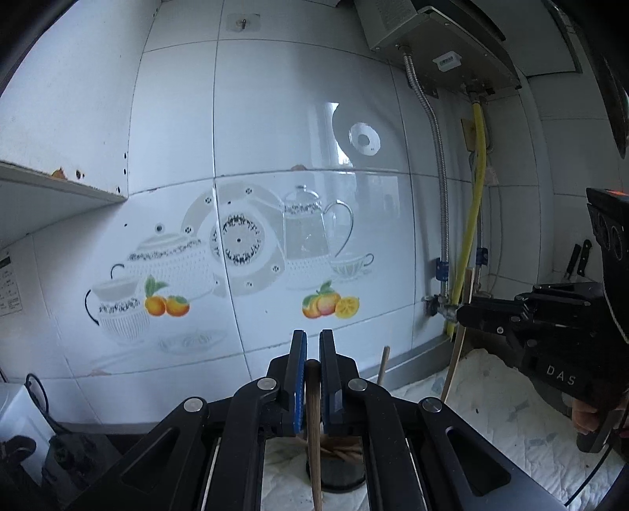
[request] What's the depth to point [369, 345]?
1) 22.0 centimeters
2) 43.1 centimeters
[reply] 2) 43.1 centimeters
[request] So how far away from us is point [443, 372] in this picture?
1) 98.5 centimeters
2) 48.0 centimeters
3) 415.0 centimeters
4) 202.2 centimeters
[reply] 2) 48.0 centimeters
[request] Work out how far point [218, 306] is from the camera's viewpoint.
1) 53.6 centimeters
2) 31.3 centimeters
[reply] 2) 31.3 centimeters
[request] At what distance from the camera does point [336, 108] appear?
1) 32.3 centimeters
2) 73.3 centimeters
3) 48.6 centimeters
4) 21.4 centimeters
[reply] 1) 32.3 centimeters
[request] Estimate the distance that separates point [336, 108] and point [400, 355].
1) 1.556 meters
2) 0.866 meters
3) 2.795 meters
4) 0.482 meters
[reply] 4) 0.482 meters
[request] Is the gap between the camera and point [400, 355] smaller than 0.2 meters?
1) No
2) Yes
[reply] 1) No
